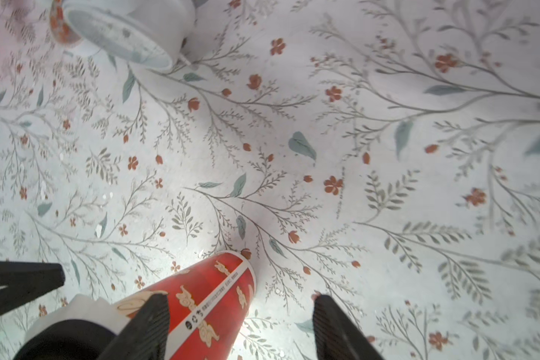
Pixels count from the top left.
> Robot, how far forward along the tool axis is the white alarm clock seen at (124, 20) from your fingertips? Answer in centimeters.
16.5 centimetres
> Looking at the gripper, is the white alarm clock seen at (124, 20) off to its left or its right?
Left
> Vertically, in the tool's frame, how far is it from the tool tip's line to the white alarm clock seen at (124, 20)? Answer in centimeters.
Up 9.6 centimetres
